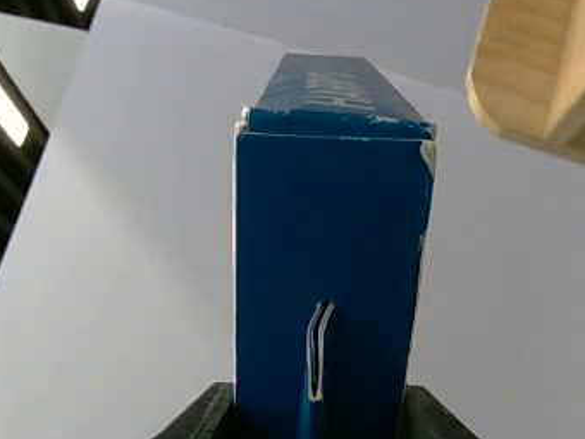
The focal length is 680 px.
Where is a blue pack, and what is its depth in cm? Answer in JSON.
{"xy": [332, 150], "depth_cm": 11.1}
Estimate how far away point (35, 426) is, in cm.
81.8
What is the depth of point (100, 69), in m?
0.912
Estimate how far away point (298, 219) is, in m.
0.116
